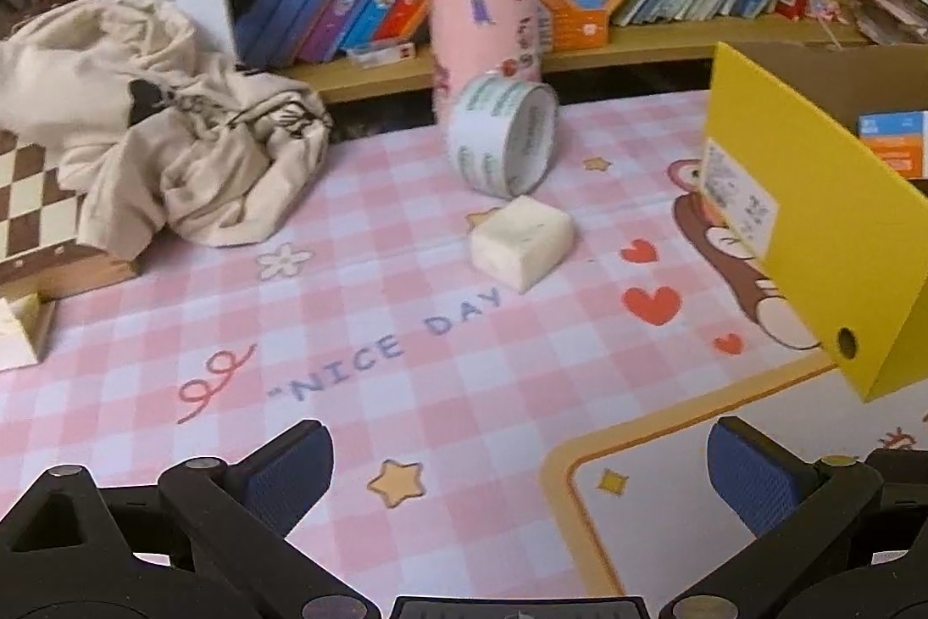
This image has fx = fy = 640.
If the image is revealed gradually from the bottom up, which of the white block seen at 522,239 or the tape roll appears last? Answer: The tape roll
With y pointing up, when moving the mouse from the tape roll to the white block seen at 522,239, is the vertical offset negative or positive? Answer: Negative
